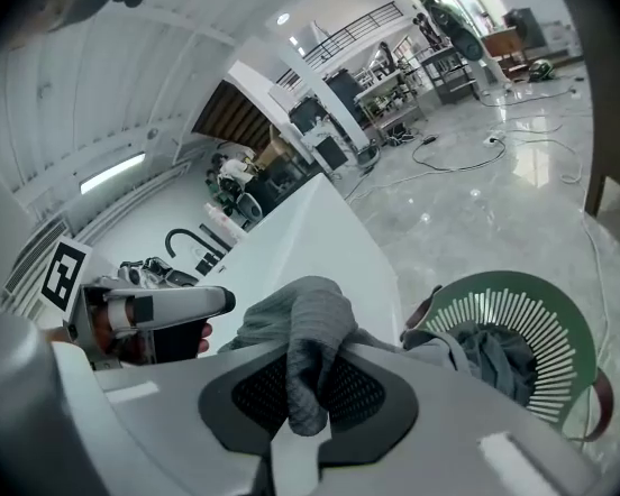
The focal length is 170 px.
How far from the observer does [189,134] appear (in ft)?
8.847

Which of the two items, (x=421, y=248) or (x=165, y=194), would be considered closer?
(x=421, y=248)

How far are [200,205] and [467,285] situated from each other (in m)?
4.788

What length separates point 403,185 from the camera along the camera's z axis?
1.147 metres

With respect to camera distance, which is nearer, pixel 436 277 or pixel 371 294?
pixel 371 294

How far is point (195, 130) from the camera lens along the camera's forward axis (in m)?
2.815

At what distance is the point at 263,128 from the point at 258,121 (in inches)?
10.31

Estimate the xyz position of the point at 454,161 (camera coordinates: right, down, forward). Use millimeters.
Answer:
(996, -620, 896)

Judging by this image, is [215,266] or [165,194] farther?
[165,194]

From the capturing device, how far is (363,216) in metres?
1.275

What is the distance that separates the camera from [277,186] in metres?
2.912

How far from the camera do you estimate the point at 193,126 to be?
2620mm

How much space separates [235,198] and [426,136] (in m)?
2.484

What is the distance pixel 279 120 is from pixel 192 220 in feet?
9.282

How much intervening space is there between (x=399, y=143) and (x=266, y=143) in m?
3.660

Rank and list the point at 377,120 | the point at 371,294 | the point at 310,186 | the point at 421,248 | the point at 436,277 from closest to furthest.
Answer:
the point at 371,294, the point at 310,186, the point at 436,277, the point at 421,248, the point at 377,120

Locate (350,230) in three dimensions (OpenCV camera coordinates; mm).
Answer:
(117, -51, 477)

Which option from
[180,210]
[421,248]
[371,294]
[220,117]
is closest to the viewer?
[371,294]

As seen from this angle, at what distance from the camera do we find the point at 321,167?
8.917 feet

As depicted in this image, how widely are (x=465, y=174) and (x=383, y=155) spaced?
1.280 m

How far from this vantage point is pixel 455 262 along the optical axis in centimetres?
55.1

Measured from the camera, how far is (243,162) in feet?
7.460

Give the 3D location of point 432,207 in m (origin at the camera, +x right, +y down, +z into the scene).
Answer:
(0.686, -0.237, 0.817)
